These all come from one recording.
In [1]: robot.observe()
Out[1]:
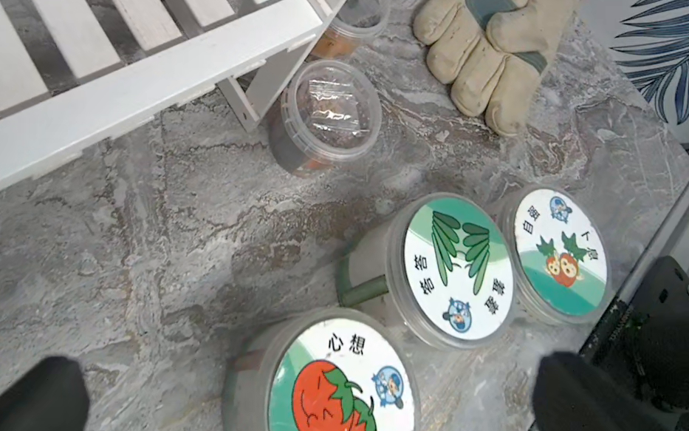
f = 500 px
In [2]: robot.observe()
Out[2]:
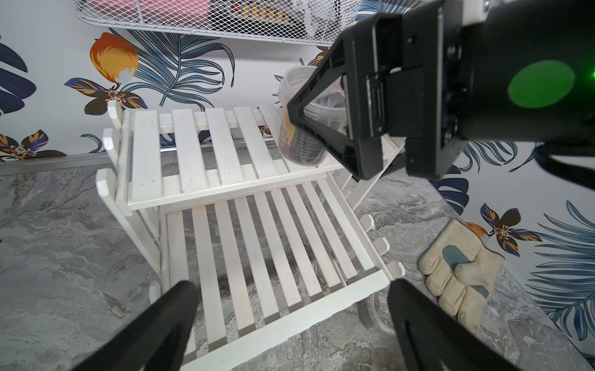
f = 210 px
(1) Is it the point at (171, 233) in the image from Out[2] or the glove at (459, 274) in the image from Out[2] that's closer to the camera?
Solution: the point at (171, 233) in the image from Out[2]
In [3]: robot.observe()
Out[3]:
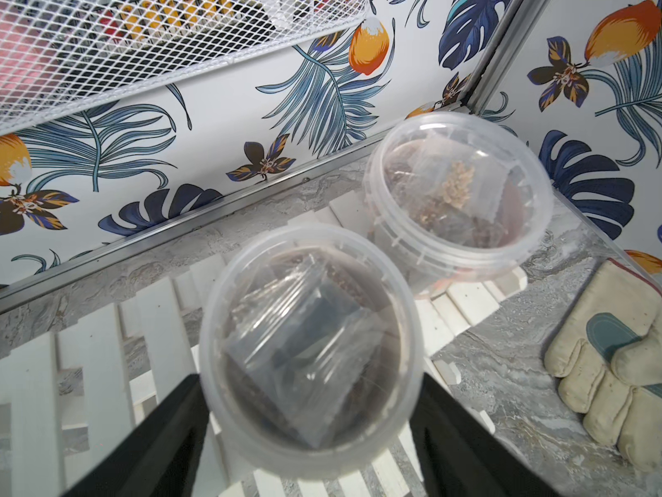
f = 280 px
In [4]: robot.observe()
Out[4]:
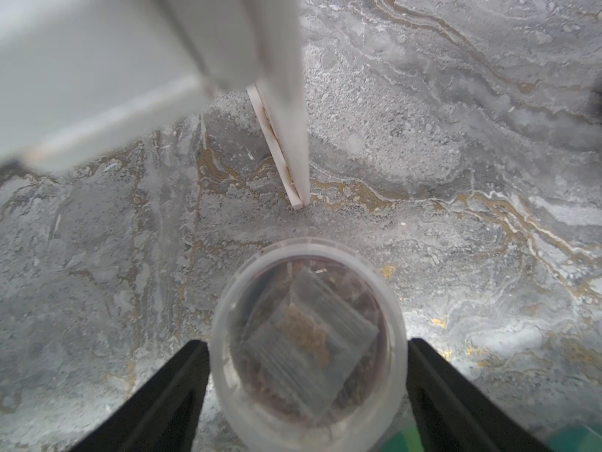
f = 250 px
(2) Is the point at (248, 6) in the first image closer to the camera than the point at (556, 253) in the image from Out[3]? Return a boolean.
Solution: true
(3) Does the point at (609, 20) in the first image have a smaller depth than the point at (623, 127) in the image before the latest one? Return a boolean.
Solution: false
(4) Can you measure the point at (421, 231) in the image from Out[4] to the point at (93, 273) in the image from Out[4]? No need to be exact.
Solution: ~20 cm
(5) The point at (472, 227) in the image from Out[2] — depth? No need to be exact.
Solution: ~68 cm
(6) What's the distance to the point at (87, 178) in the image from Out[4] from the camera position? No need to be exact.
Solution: ~17 cm
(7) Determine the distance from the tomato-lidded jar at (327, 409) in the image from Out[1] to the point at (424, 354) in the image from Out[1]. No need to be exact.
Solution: ~14 cm
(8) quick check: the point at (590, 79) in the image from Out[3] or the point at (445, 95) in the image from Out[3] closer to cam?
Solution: the point at (590, 79) in the image from Out[3]
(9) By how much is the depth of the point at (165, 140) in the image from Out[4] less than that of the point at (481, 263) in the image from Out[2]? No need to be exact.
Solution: 37 cm
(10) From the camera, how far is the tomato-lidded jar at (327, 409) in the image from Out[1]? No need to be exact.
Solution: ~26 cm
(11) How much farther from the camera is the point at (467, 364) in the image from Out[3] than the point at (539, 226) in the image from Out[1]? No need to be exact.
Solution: 7 cm
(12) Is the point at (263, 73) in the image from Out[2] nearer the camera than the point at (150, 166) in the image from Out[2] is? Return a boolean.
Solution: false
